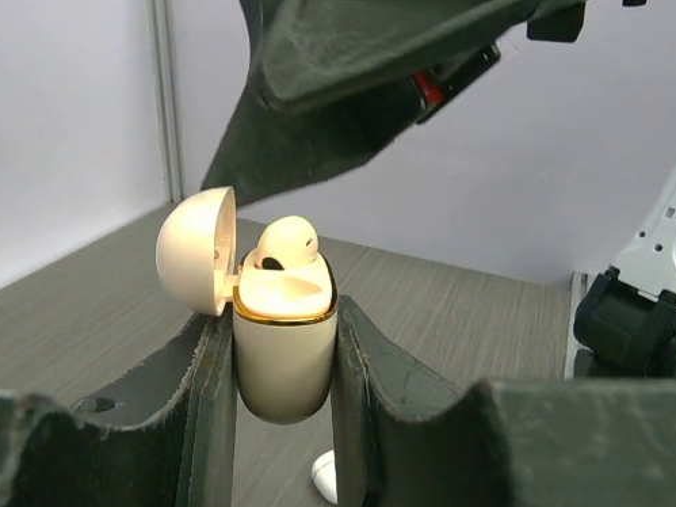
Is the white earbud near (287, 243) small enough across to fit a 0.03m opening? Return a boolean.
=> True
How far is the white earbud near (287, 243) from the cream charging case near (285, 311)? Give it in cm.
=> 2.1cm
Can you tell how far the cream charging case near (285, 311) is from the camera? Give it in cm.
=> 11.0cm
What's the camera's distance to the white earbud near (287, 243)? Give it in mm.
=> 126mm
